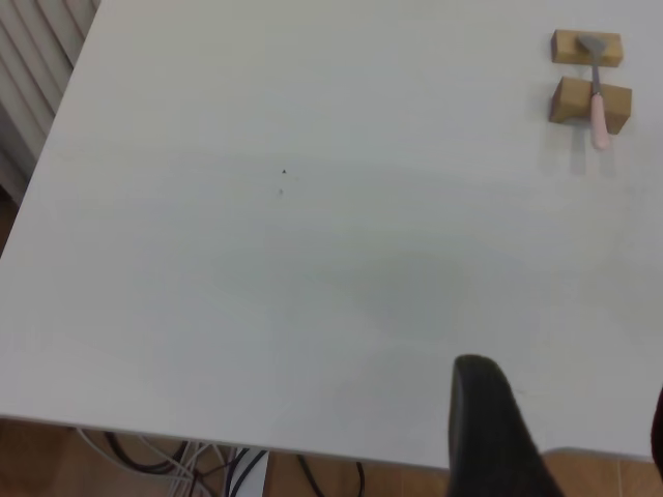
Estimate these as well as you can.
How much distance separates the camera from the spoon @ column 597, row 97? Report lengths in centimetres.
It's roughly 54.2 cm from the lens.

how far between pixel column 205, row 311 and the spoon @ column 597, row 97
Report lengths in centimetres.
Somewhere around 37.1 cm.

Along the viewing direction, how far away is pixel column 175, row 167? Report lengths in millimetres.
555 mm or so.

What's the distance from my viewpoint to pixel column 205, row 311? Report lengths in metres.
The depth is 0.496 m.

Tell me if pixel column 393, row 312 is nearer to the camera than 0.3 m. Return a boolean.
False

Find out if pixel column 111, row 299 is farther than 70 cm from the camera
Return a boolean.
False

